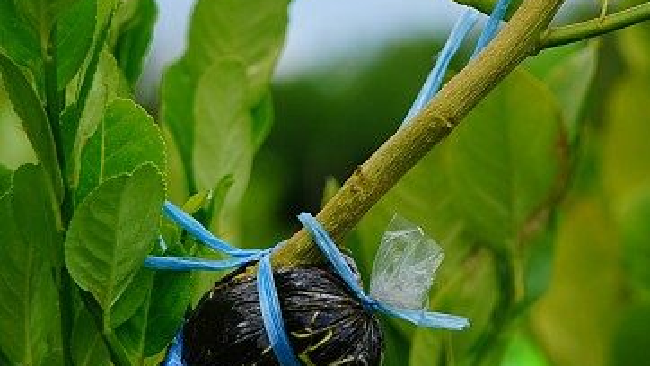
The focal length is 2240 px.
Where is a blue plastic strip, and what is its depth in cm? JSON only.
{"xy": [367, 296], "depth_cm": 69.0}
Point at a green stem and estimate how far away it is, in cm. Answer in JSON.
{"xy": [492, 56], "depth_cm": 67.6}
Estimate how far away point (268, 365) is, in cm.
67.0
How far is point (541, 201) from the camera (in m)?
0.888
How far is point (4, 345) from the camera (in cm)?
70.7
